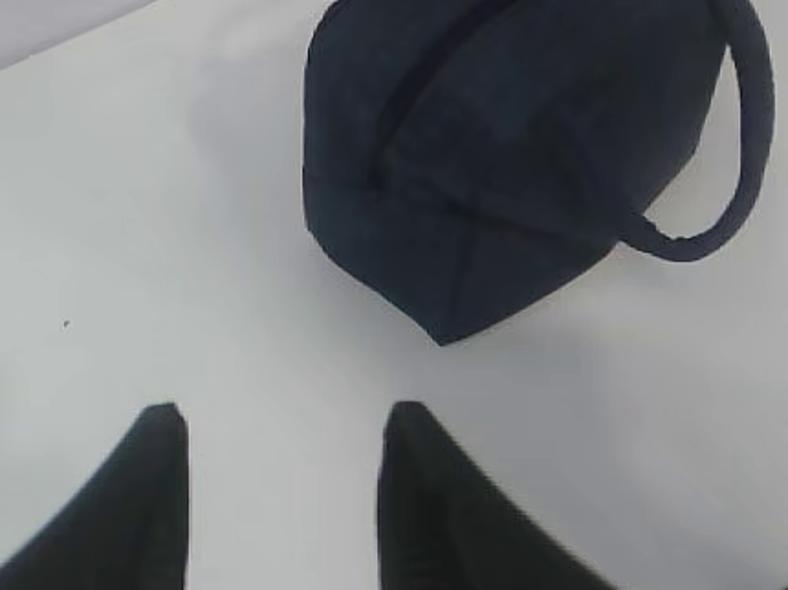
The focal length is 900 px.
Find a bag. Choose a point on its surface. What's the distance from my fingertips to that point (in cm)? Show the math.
Where the fingertips would meet: at (280, 468), depth ≈ 12.0 cm
Bag: at (514, 66), depth ≈ 36.8 cm
Ahead = object depth - fingertip depth = 36.8 - 12.0 = 24.8 cm
Right of the fingertips ≈ 10.0 cm
Down from the fingertips ≈ -9.8 cm
Total distance = sqrt(ahead^2 + right^2 + down^2) = sqrt(24.8^2 + 10.0^2 + (-9.8)^2) = 28.5 cm
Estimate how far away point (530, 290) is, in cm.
45.1
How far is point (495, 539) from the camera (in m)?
0.083
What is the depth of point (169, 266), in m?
0.560
